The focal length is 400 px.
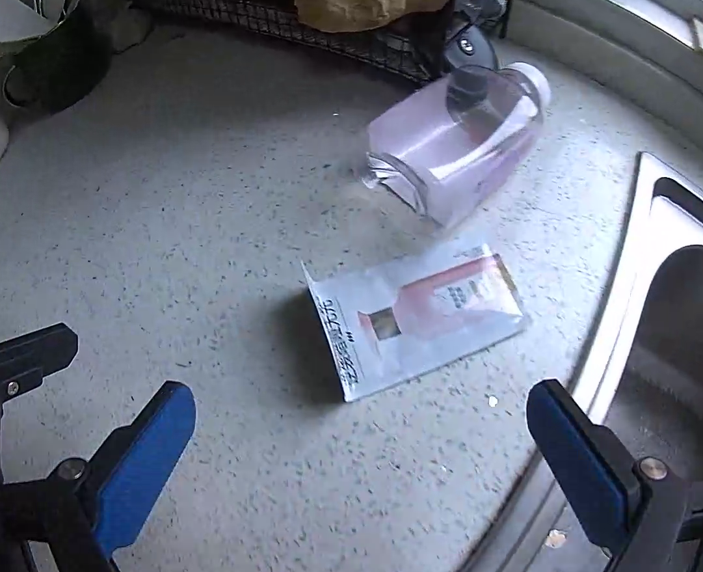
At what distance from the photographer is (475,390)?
177mm

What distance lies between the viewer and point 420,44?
0.728ft

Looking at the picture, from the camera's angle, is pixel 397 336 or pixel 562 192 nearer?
pixel 397 336

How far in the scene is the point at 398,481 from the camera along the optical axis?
16.2 cm

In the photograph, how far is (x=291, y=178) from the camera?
23.2 centimetres

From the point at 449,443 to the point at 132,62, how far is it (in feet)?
1.391

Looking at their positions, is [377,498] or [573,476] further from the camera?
[377,498]

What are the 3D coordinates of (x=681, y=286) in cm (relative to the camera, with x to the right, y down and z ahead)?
(26.8, 0.3, 24.2)

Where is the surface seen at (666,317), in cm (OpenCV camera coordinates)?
(29.0, 3.3, 28.2)

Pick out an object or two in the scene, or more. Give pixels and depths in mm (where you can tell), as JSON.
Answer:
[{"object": "utensil pot", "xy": [54, 60], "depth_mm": 244}, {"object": "speckled counter", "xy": [230, 229], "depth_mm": 220}, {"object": "black wire rack", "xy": [295, 8]}, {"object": "clear pink-tinted plastic bottle", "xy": [451, 144]}, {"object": "flat printed packet", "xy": [412, 320], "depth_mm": 192}]

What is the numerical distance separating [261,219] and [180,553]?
0.186m

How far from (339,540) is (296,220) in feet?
0.546

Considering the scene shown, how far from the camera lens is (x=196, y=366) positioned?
0.188 m

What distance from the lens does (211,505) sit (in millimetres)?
160

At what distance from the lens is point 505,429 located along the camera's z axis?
0.167m

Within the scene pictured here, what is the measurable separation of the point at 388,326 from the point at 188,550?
15.1 cm

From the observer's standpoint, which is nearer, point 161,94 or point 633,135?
point 633,135

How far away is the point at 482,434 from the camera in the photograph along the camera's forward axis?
168mm
